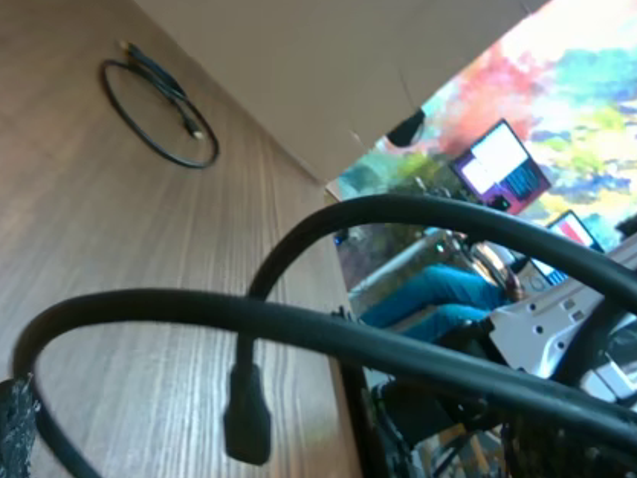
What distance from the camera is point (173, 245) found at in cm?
41.6

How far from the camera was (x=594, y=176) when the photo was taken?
9.030ft

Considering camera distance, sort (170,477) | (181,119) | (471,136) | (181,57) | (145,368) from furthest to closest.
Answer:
1. (471,136)
2. (181,57)
3. (181,119)
4. (145,368)
5. (170,477)

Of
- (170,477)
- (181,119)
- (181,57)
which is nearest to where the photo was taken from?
(170,477)

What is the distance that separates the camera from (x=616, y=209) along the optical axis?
2856mm

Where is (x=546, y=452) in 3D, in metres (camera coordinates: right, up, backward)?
(0.039, -0.037, -0.088)

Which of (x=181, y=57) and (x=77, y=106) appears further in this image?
(x=181, y=57)

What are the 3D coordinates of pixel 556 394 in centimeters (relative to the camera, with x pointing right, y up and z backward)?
(3.5, -2.3, -7.7)

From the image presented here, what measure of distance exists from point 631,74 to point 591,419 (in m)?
2.95

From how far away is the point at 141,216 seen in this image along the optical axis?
40.1cm

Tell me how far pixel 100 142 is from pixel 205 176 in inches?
5.85

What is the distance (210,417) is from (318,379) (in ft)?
0.56

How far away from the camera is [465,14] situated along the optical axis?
0.80 metres

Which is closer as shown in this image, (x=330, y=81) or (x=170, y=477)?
(x=170, y=477)

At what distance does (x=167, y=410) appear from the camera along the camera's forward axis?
302 millimetres

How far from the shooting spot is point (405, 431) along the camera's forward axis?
0.48 meters

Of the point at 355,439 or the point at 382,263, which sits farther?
the point at 382,263

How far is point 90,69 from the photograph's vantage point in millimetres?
481

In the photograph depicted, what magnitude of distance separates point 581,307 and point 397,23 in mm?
566

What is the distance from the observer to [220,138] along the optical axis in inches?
25.89

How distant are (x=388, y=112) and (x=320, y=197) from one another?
0.635ft

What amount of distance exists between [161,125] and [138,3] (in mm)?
306

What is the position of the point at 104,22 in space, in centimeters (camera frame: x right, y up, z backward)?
(-26.1, 26.5, -58.0)
